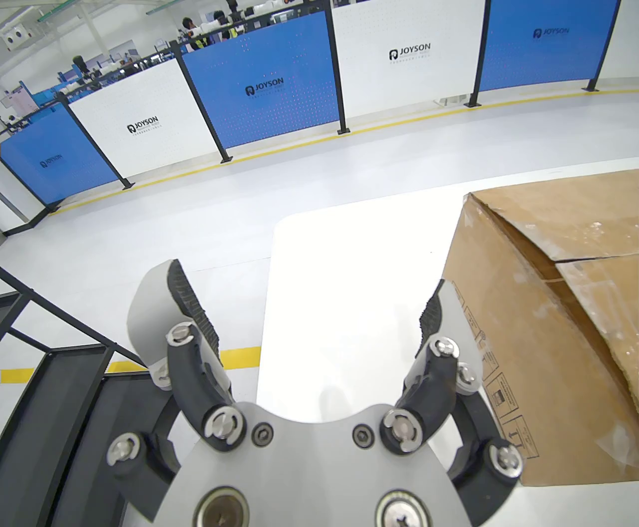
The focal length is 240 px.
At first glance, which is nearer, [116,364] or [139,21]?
[116,364]

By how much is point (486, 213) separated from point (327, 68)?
2.73 metres

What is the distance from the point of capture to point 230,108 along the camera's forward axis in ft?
8.03

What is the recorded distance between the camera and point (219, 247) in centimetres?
169.5

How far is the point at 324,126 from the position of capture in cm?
263.7

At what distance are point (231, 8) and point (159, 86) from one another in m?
2.36

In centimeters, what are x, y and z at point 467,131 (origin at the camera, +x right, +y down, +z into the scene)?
(139.0, -120.8, 204.6)

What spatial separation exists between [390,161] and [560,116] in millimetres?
1697

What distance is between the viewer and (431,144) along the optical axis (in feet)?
6.57

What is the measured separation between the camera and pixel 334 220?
1.703ft

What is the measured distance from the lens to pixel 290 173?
2197mm

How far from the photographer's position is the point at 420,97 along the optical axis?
94.32 inches

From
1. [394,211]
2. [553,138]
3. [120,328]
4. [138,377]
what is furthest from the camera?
[553,138]

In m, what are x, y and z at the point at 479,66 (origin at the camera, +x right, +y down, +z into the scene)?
(1.667, -1.993, 2.189)

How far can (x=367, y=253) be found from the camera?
43.6cm

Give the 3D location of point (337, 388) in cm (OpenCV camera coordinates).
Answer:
(3.3, 15.1, 29.7)

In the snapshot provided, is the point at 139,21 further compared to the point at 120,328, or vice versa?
the point at 139,21

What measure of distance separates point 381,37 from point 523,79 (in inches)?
62.65

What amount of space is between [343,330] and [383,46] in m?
2.84

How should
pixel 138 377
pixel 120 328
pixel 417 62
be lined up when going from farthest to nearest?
1. pixel 417 62
2. pixel 120 328
3. pixel 138 377

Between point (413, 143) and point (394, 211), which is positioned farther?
point (413, 143)

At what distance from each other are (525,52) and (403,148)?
169.8 centimetres

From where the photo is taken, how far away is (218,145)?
8.855 ft
